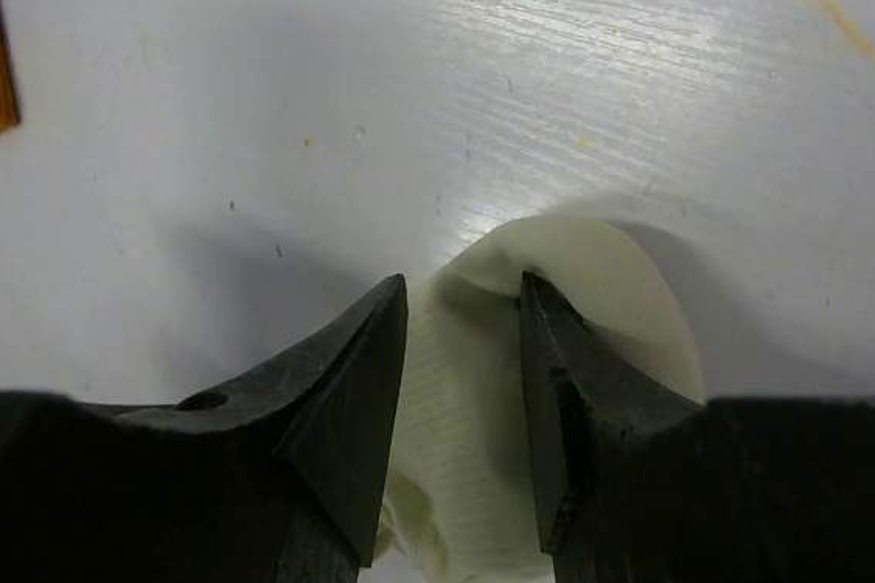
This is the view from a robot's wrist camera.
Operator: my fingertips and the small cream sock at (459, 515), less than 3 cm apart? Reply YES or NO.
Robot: NO
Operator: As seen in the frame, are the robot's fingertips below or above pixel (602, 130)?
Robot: below
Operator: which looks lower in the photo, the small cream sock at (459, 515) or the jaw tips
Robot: the small cream sock at (459, 515)
